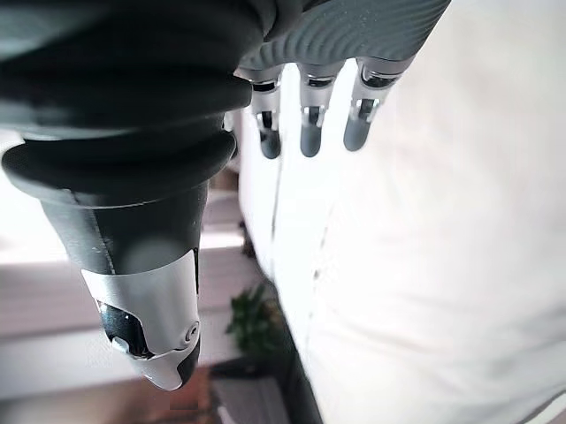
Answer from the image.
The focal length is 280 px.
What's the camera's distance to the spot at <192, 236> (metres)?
approximately 0.076 m

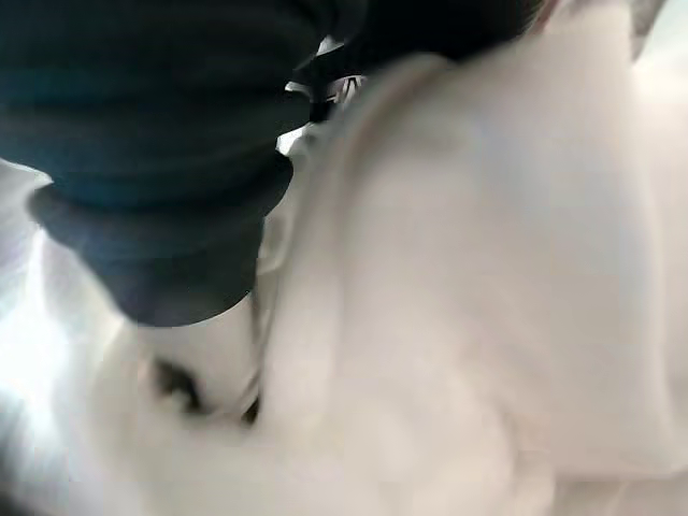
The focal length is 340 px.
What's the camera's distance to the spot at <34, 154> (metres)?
approximately 0.050 m

